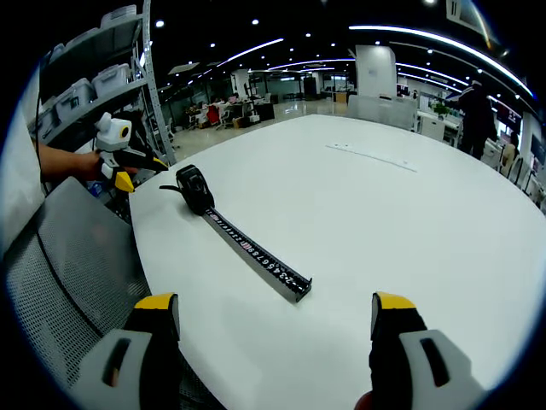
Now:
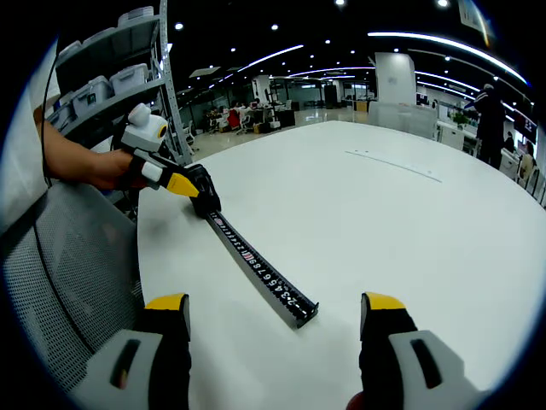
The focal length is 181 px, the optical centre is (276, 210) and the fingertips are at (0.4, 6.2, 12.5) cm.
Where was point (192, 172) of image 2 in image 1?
[186, 172]
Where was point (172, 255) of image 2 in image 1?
[172, 253]
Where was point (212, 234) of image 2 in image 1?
[209, 229]
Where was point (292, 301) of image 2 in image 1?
[289, 280]
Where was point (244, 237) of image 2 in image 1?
[240, 230]
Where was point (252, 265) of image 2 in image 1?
[251, 253]
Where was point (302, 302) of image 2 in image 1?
[298, 279]
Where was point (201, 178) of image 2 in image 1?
[196, 178]
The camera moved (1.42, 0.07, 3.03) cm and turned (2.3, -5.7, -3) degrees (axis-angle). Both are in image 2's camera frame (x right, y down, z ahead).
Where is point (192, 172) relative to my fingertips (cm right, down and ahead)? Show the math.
Match in image 1: (186, 172)
Lens distortion: too large to triangulate
Depth ≈ 28.5 cm
Right of the camera ≈ -14.6 cm
Down from the camera ≈ -6.7 cm
Offset = (right, down, depth) − fingertips = (-14.6, -6.7, 28.5) − (0.4, 6.2, 12.5) = (-15.0, -12.9, 16.0) cm
Between the fingers? no
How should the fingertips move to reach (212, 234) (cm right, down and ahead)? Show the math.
Match in image 1: (209, 229)
Lens distortion: small
Without the rotation = (209, 229) rotated by (-2.3, 5.7, 3) degrees = (227, 233)
Shift in x = 227 − 212 = 15 px
Pixels from centre = 227 − 276 = -49 px
Depth = (focal length × move right − pixels from centre × move ahead) / shift = (181 × 1.42 − (-49) × 3.03) / 15 = (257.02 − (-148.47)) / 15 = 405.49 / 15 = 27.0 cm
Right of the camera ≈ -10.2 cm
Down from the camera ≈ 3.7 cm
Offset = (right, down, depth) − fingertips = (-10.2, 3.7, 27.0) − (0.4, 6.2, 12.5) = (-10.6, -2.5, 14.5) cm
Between the fingers? no
